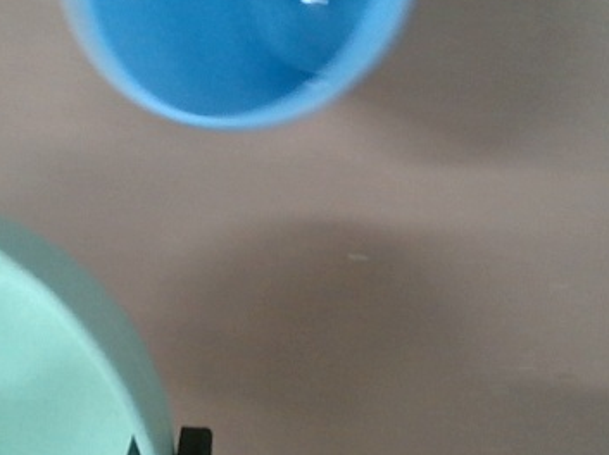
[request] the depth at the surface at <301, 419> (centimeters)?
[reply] approx. 28.3 centimeters
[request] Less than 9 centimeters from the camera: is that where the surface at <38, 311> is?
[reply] no
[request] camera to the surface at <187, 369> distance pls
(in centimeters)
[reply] approx. 29.3 centimeters
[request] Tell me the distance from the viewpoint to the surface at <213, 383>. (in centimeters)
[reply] approx. 29.1 centimeters
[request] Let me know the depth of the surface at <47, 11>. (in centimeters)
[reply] approx. 27.7 centimeters
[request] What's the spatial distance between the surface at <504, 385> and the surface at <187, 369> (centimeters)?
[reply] approx. 13.1 centimeters
